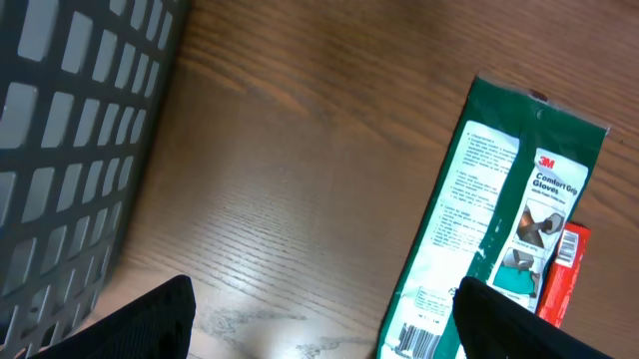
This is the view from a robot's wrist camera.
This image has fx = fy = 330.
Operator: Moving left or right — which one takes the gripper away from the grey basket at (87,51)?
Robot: right
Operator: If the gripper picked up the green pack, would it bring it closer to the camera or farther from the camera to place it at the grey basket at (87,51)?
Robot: closer
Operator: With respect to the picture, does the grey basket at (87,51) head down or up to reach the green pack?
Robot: down
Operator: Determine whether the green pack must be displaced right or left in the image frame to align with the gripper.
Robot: left
